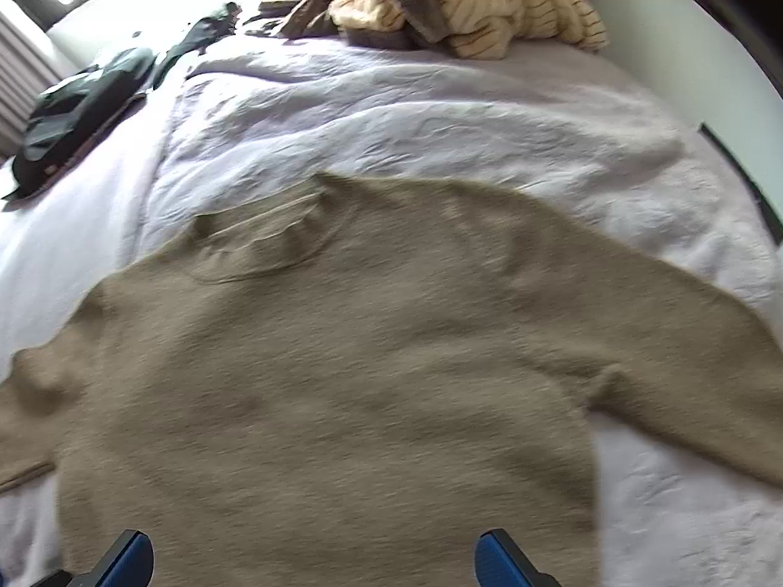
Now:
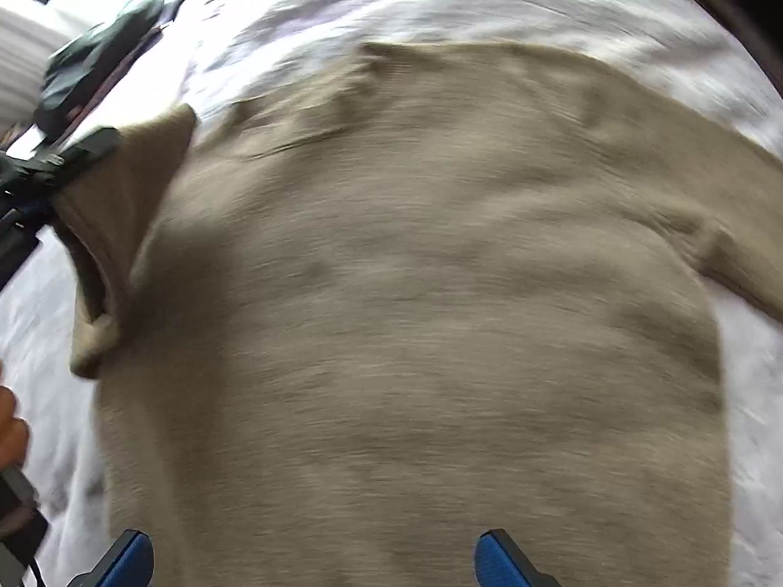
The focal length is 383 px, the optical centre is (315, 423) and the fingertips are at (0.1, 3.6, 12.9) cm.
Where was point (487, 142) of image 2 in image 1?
[413, 292]
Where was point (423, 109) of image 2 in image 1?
[363, 251]
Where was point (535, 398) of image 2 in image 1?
[421, 528]
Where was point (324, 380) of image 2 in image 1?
[254, 501]
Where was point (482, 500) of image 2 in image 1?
out of view
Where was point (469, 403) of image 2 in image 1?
[368, 531]
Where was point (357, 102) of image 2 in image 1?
[305, 239]
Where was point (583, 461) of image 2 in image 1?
[459, 575]
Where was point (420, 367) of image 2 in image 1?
[330, 499]
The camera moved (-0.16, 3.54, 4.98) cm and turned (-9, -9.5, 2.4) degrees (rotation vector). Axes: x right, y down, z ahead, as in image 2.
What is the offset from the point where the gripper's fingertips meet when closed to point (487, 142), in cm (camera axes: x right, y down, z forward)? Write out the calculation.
Match in image 1: (413, 292)
Lens distortion: too large to triangulate
Depth: about 16.0 cm
Right of the camera: about 9.9 cm
Down from the camera: about -16.2 cm
Offset = (right, down, depth) - fingertips = (9.9, -16.2, 16.0) - (0.1, 3.6, 12.9) = (9.8, -19.8, 3.1) cm
If I closed now, would that point be between the fingertips? no
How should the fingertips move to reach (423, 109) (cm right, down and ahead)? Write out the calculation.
Match in image 1: (363, 251)
Lens distortion: too large to triangulate
Depth: about 17.5 cm
Right of the camera: about 6.9 cm
Down from the camera: about -20.0 cm
Offset = (right, down, depth) - fingertips = (6.9, -20.0, 17.5) - (0.1, 3.6, 12.9) = (6.8, -23.6, 4.6) cm
If I closed now, would that point be between the fingertips? no
